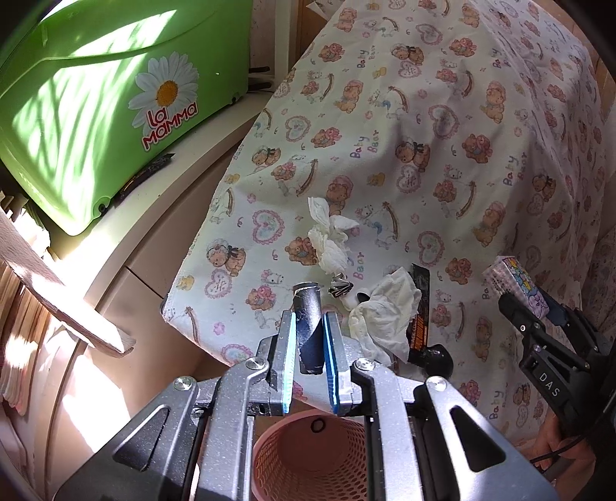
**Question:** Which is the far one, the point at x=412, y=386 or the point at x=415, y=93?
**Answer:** point at x=415, y=93

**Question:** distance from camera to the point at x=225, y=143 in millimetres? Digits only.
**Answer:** 298

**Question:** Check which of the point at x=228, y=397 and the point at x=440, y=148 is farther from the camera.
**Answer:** point at x=440, y=148

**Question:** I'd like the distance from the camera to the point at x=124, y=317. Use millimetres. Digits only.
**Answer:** 231

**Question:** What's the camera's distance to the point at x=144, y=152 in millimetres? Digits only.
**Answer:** 228

